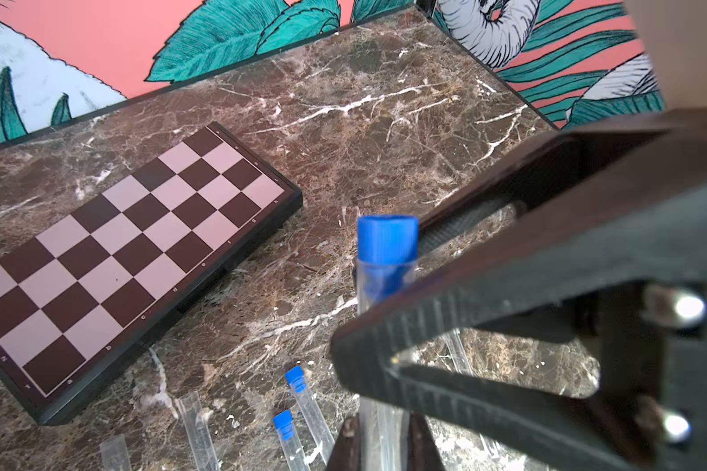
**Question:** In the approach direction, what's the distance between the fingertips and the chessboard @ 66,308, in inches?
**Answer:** Roughly 6 inches ahead of the tips.

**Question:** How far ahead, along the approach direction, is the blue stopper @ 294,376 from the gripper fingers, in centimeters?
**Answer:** 14 centimeters.

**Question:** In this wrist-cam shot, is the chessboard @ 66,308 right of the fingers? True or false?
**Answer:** false

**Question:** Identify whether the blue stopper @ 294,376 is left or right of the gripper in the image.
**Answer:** Pretty sure it's left.

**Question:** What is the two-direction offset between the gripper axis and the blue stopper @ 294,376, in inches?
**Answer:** The gripper should go 3 inches left and 5 inches down.

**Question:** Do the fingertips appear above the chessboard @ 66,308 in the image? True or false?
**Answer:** False.

